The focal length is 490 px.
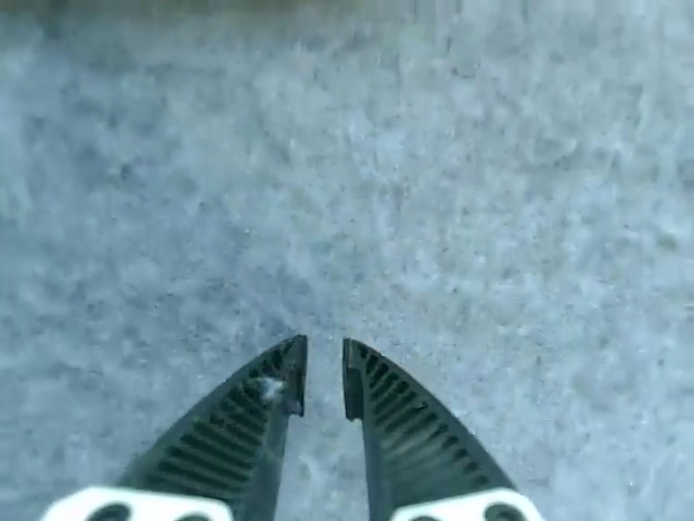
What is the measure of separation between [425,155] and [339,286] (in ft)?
0.15

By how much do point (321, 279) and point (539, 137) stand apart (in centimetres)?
7.8

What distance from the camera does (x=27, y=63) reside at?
0.14 metres

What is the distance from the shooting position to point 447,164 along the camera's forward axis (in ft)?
0.47

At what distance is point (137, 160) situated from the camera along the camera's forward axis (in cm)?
13.6

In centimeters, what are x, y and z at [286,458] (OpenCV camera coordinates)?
(-1.9, 5.2, 12.9)

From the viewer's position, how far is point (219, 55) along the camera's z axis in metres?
0.14

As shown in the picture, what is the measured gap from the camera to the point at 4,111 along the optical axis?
0.440ft

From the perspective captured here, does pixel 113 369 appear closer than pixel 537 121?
Yes

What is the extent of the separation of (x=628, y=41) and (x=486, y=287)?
3.64 inches

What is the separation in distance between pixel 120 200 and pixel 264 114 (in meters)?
0.05

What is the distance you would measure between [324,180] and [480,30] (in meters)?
0.07

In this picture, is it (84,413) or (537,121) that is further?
(537,121)

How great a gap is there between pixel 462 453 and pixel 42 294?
11.3cm

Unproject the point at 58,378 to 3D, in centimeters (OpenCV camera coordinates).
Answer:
(-7.8, 3.0, 12.7)

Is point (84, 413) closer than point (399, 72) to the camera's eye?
Yes

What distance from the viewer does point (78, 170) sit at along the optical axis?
0.13m

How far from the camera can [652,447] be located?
0.14 m

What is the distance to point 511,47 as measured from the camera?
151 millimetres

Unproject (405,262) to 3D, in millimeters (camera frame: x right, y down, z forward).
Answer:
(13, 0, 139)

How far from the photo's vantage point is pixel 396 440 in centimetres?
9.1
